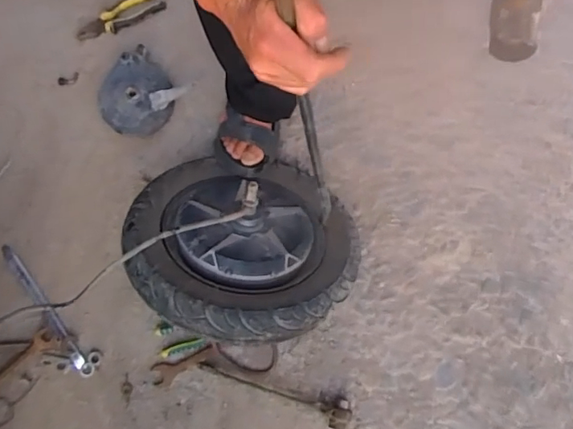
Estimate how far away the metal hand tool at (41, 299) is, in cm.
96.5
